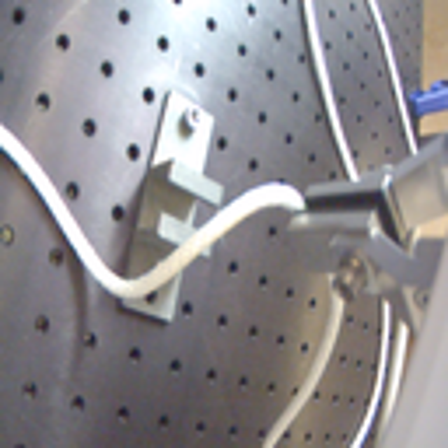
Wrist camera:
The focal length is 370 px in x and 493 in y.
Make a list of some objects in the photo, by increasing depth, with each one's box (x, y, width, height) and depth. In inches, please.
1. metal clip bracket: [122, 91, 102, 231], 7.4 in
2. blue plastic part: [410, 80, 38, 39], 13.6 in

